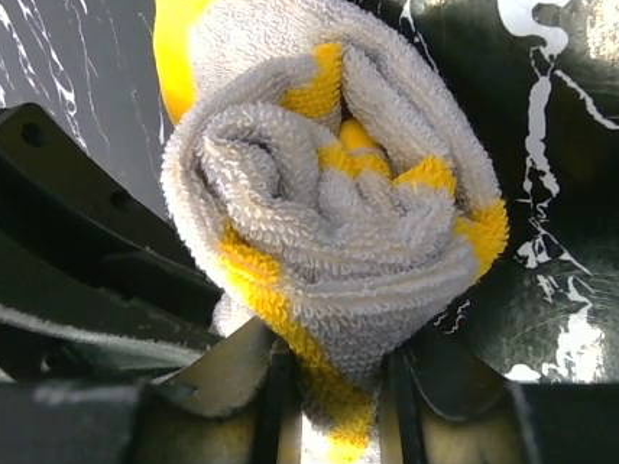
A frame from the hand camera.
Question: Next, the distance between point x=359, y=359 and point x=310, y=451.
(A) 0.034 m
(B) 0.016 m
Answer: A

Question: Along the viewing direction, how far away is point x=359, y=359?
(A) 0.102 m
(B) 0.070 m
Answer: A

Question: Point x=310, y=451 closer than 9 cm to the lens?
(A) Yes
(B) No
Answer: B

